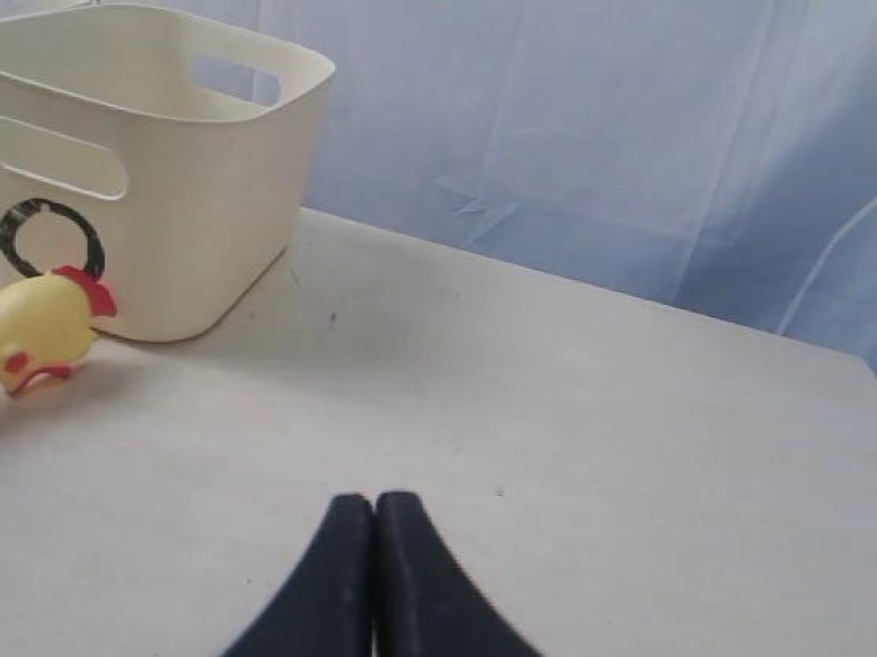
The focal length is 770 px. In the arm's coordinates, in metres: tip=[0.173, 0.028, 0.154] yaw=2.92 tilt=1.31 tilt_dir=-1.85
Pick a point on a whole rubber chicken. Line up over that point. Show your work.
Whole rubber chicken: at (30, 329)
Spot straight below the gripper: below the picture
Error right in the picture ~ -0.136 m
Error up in the picture ~ 0.235 m
Picture right, in the arm's axes = (cos(yaw), sin(yaw)) = (cos(2.92), sin(2.92)) = (-0.976, 0.220)
Picture up, in the arm's axes = (-sin(yaw), cos(yaw)) = (-0.220, -0.976)
Move = error right * picture right + error up * picture up = -0.136 * (-0.976, 0.220) + 0.235 * (-0.220, -0.976) = (0.081, -0.259) m
Target = tip + move = (0.173, 0.028) + (0.081, -0.259) = (0.254, -0.231) m
Distance to move = sqrt(0.081**2 + (-0.259)**2) = 0.271 m
Lined up before the move (within 0.02 m)? 0.271 >= 0.02, so no
